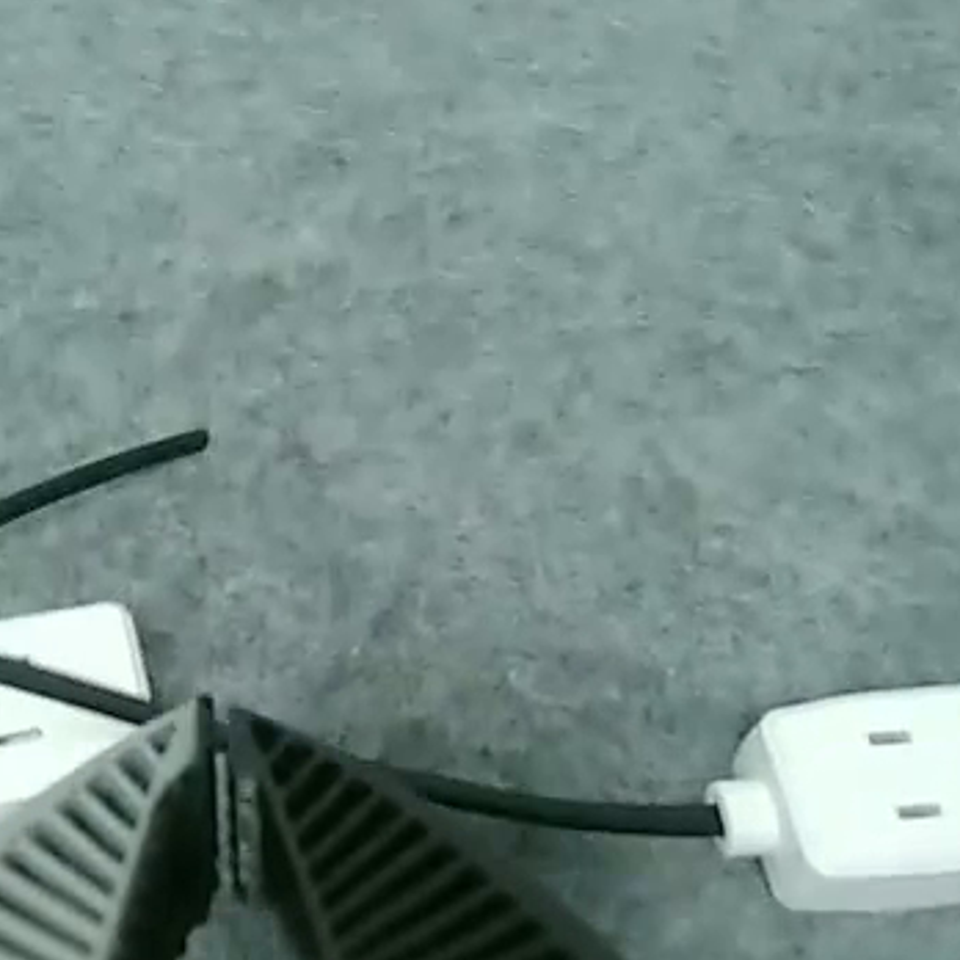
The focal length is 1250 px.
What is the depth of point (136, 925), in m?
0.10
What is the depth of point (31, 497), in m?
0.20
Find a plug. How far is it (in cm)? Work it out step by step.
Position in the image: (931, 795)
Endpoints: (904, 692), (924, 906)
Size in pixels = √((924 - 904)² + (906 - 692)²) = 215 px
Physical size ≈ 3.0 cm
Distance from the camera = focal length × physical size / size in pixels = 1250 × 3.0 / 215 = 17.4 cm
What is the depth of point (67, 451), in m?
0.22
